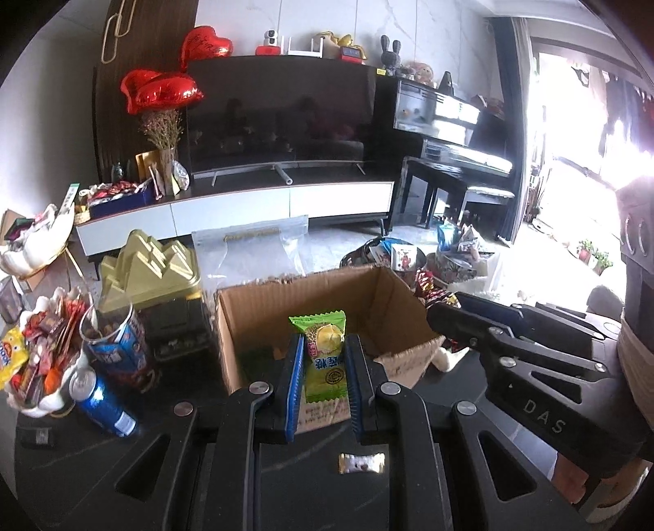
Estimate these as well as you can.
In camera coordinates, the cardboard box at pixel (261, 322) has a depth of thirty-four centimetres.
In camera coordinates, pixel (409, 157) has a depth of one hundred thirty-three centimetres.
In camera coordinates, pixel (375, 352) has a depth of forty centimetres.
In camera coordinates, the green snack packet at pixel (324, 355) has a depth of eleven centimetres.
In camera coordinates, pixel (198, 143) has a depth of one hundred seventeen centimetres.
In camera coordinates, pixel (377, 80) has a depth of one hundred twenty-seven centimetres.
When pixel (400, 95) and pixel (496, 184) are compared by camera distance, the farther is pixel (496, 184).
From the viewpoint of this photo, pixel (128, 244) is thirty-one centimetres away.
